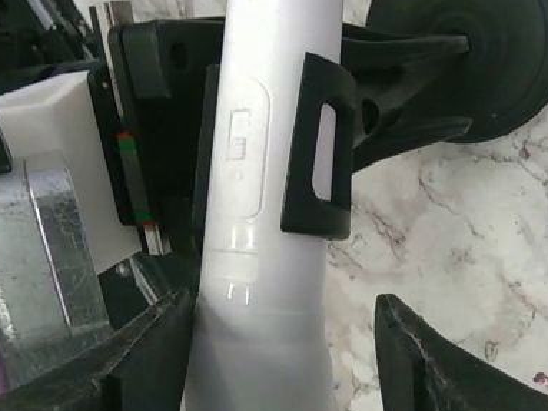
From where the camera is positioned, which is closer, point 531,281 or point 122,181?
point 122,181

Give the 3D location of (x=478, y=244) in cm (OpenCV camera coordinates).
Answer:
(12.4, 2.3, 33.3)

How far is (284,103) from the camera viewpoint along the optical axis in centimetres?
13.4

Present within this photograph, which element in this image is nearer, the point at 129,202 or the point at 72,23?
the point at 129,202

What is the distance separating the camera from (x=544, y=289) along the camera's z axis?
318mm

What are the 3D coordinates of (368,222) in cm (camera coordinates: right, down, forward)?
(6.2, 1.1, 36.6)

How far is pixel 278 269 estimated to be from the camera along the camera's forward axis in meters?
0.13

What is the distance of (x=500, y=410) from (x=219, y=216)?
0.08 meters

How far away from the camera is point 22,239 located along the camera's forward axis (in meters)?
0.13

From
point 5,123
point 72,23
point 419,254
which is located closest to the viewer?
point 5,123

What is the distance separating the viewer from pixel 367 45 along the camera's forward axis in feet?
0.64

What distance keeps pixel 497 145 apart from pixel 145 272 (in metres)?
0.29

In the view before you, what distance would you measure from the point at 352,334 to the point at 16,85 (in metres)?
0.26

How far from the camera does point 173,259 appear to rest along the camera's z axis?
0.45 metres

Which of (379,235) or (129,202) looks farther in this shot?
(379,235)

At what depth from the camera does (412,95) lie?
215 mm

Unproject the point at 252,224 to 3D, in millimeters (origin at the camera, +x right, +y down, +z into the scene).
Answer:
(-5, 4, 131)

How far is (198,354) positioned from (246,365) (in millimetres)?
13

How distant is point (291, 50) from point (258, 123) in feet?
0.06

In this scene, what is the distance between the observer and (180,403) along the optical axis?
0.415ft

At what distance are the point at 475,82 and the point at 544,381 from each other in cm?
18.4

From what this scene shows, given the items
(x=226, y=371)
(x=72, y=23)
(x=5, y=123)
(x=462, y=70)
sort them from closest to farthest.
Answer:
(x=226, y=371)
(x=5, y=123)
(x=462, y=70)
(x=72, y=23)

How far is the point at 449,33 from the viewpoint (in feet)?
0.98
